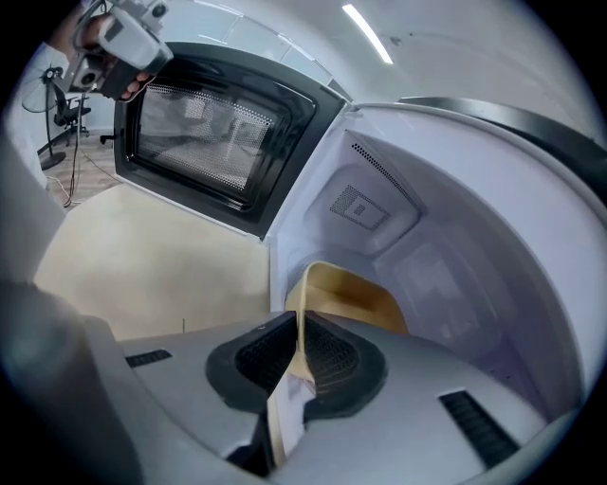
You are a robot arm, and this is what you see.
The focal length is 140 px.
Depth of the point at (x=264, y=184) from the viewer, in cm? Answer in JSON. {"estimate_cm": 19.0}
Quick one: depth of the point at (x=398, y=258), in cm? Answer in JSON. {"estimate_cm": 28.9}
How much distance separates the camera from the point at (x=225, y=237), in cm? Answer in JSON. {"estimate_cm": 22.8}
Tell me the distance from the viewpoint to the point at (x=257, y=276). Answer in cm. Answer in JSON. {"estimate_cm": 21.7}
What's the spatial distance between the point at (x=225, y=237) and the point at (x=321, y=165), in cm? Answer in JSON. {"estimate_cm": 18.9}
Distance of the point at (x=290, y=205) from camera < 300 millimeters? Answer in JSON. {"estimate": true}
